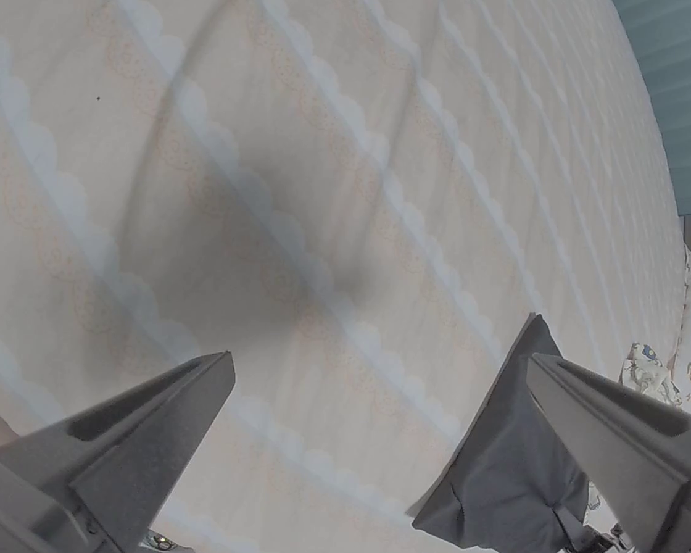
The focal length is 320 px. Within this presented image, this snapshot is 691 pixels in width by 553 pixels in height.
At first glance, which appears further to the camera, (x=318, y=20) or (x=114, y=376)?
(x=318, y=20)

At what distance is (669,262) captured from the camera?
0.740 m

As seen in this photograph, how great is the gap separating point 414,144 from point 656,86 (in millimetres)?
1558

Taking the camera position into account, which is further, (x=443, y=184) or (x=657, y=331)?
(x=657, y=331)

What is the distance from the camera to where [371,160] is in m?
0.186

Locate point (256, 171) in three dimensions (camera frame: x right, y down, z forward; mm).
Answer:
(-46, -52, 155)

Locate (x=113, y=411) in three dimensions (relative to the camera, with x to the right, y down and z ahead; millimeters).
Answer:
(-49, 31, 60)

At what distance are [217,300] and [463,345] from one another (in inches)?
7.07

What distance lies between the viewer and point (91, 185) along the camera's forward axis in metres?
0.119

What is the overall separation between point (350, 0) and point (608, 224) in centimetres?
48.1

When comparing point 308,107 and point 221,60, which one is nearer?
point 221,60

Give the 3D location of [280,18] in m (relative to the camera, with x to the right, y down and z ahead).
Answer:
(-0.042, -0.146, 0.147)

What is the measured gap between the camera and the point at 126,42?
0.369ft

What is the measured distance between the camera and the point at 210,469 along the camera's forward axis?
0.522ft

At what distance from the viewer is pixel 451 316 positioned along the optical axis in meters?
0.232

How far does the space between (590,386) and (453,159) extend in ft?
0.638

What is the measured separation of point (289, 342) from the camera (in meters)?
0.174

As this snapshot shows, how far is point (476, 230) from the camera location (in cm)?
23.8

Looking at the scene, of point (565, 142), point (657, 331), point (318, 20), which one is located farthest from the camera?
point (657, 331)

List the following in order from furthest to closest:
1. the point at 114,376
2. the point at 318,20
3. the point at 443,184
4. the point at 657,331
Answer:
the point at 657,331 → the point at 443,184 → the point at 318,20 → the point at 114,376

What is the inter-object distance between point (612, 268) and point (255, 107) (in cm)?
55.1

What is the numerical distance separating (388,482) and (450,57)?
332 mm

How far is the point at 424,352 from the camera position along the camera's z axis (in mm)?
222
